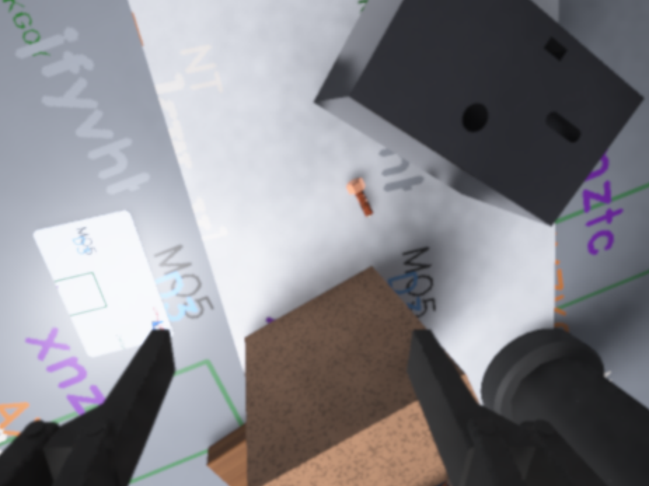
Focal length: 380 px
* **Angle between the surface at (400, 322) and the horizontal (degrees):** 90
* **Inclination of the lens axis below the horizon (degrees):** 67
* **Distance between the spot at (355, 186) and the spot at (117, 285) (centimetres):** 15.4
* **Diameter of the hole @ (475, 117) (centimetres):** 1.1
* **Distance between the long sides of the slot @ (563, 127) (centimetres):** 0.6
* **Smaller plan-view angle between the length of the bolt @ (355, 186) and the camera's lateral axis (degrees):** 63
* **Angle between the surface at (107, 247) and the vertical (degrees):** 90
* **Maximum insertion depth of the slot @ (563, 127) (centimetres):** 0.6
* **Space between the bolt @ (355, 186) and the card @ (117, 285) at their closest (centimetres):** 12.5
